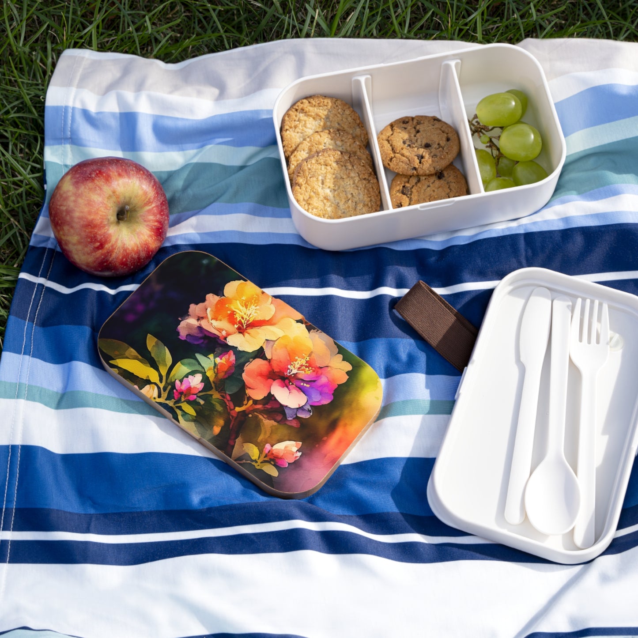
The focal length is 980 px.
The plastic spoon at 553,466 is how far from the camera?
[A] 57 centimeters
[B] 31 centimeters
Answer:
A
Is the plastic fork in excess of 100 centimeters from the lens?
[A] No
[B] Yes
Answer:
A
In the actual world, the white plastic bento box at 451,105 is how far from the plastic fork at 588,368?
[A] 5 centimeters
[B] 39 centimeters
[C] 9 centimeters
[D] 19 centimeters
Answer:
D
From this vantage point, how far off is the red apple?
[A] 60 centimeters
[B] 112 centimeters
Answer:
A
